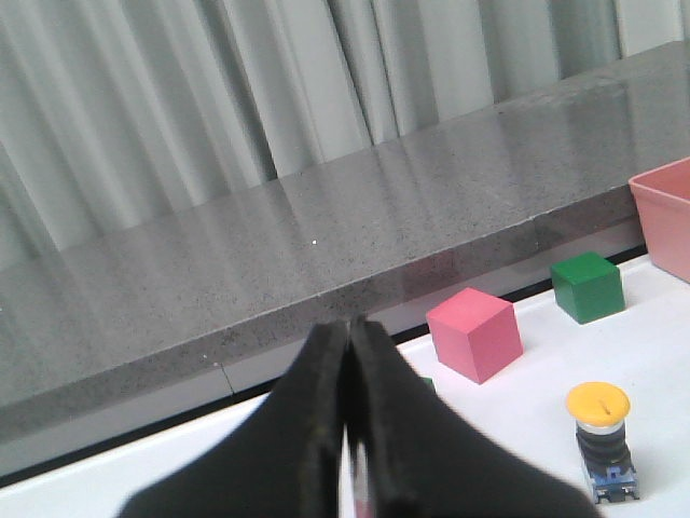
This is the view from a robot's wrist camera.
[request] Less than 800 mm between the lens and the surface at column 93, row 223? (yes/no)
[reply] no
[request] How far is the surface at column 537, row 272 from where the picture was taken in mm? No need to be exact.
[reply] 595 mm
[request] how about the surface at column 160, row 66, is it farther than 2000 mm from the camera
(yes/no)
[reply] no
[request] Work out how far the surface at column 389, row 139 is from the camera's viewpoint. Use mm. No need to be exact.
[reply] 1156 mm
[request] what depth is the surface at column 56, row 83 at
Use mm. No need to be exact.
[reply] 1026 mm
[request] Where along the depth axis is the surface at column 42, row 464, counting from the camera in mm? No need to be exact.
[reply] 576 mm
[request] In three-dimensional space, how far apart are the surface at column 42, row 464 and the surface at column 93, row 223 in mm? No need to be exact.
[reply] 673 mm
